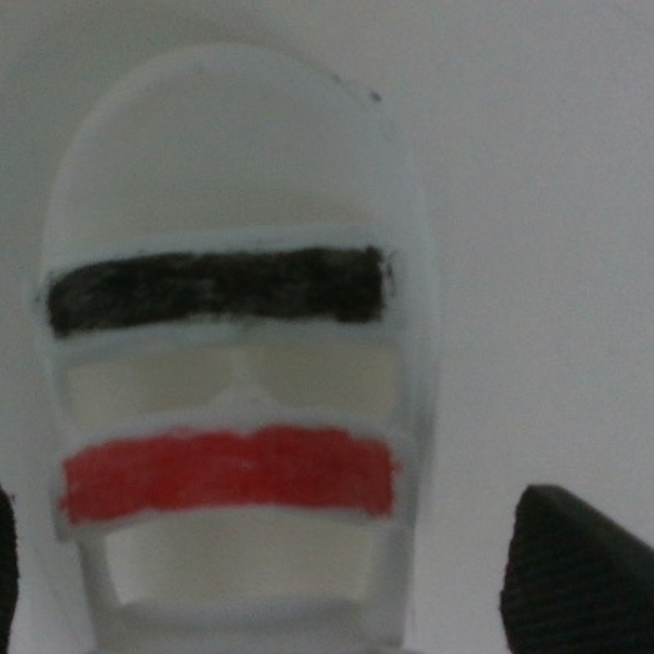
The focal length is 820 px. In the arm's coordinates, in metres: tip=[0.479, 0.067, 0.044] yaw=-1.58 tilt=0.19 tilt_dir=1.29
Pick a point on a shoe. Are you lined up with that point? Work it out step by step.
Shoe: pixel (224, 364)
Spot straight below the gripper: (260, 544)
Error right in the picture ≈ -0.006 m
Error up in the picture ≈ 0.025 m
Picture right, in the arm's axes = (cos(yaw), sin(yaw)) = (cos(-1.58), sin(-1.58)) = (-0.009, -1.000)
Picture up, in the arm's axes = (-sin(yaw), cos(yaw)) = (1.000, -0.009)
Move = error right · picture right + error up · picture up = -0.006 · (-0.009, -1.000) + 0.025 · (1.000, -0.009) = (0.025, 0.006) m
Goal = tip + move = (0.479, 0.067) + (0.025, 0.006) = (0.504, 0.073) m
Length of the move = √(0.025² + 0.006²) = 0.026 m
Lined up (within 0.02 m)? 0.026 ≥ 0.02, so no
